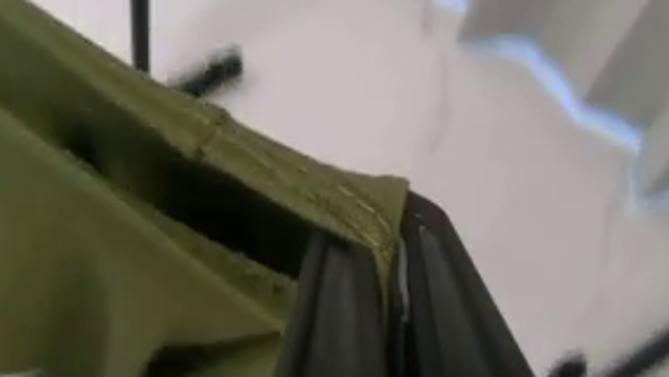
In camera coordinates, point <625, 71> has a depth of 131 cm.
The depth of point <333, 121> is 128 cm.
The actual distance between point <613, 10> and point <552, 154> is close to 25 cm.
